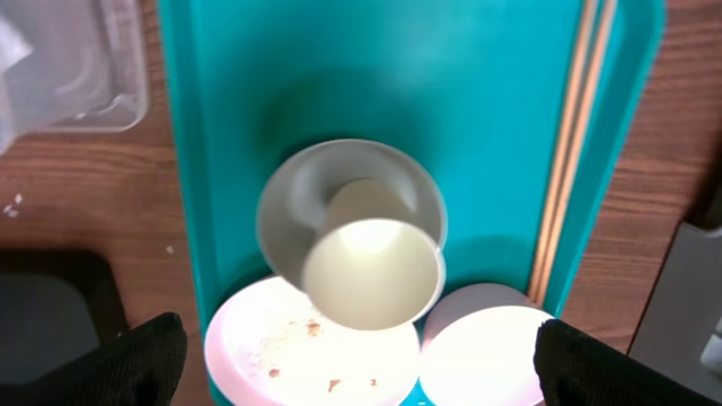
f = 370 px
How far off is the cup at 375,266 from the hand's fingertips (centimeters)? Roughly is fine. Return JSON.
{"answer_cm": 11}
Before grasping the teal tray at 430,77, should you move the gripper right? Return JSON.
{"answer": true}
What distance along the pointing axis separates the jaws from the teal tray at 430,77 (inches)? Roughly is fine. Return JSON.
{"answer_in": 7}
